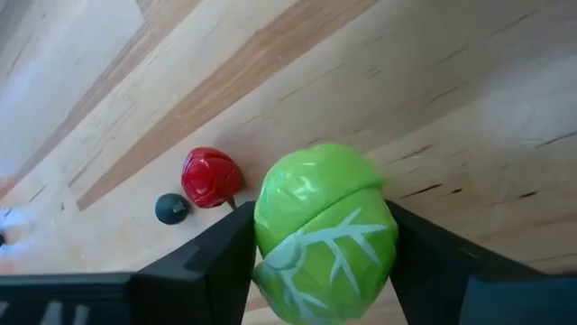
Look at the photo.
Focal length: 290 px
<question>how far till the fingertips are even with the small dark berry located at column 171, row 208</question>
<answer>roughly 26 millimetres</answer>
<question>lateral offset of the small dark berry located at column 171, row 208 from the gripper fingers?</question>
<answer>68 millimetres to the left</answer>
